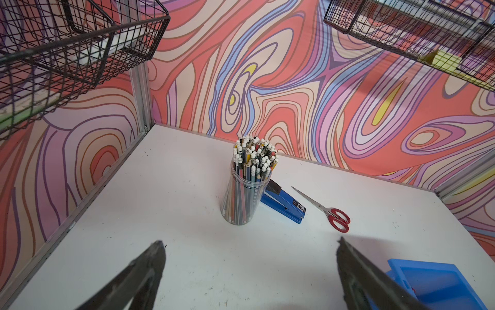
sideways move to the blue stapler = Right: 7.0 centimetres.
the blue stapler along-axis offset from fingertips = 28.2 centimetres.
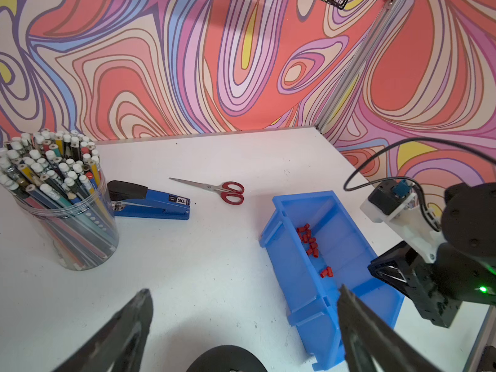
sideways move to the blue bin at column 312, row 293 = Right: 10.4 centimetres.
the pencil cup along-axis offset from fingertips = 14.5 centimetres.
